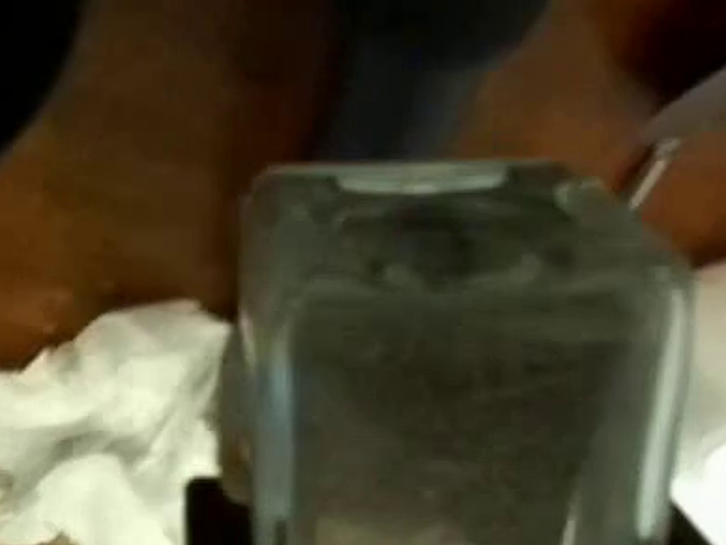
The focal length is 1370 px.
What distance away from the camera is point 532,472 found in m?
0.142

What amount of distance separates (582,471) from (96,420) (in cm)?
20.4

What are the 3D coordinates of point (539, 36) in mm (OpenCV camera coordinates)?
(34, -46, 289)

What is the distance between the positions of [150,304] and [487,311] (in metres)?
0.205

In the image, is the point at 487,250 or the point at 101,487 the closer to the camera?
the point at 487,250

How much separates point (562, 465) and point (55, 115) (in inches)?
6.24

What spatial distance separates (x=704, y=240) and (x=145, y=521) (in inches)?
6.08

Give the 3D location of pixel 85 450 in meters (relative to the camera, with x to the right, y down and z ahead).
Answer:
(-0.069, 0.044, 0.332)

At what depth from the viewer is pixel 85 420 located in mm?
325

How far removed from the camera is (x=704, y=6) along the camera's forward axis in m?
0.294

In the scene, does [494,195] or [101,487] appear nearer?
[494,195]

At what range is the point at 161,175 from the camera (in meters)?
0.293

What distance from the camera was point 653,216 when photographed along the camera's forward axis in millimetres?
341

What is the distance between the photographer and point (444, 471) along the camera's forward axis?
0.141 metres

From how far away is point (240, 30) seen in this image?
0.867 ft

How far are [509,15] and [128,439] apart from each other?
0.154 m

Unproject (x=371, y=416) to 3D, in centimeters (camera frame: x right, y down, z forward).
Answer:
(0.1, 1.5, 13.9)

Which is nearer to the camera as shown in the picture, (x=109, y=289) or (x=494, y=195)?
(x=494, y=195)

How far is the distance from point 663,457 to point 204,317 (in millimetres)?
203

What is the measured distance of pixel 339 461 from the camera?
14.0cm

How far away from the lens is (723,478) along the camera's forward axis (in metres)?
0.305
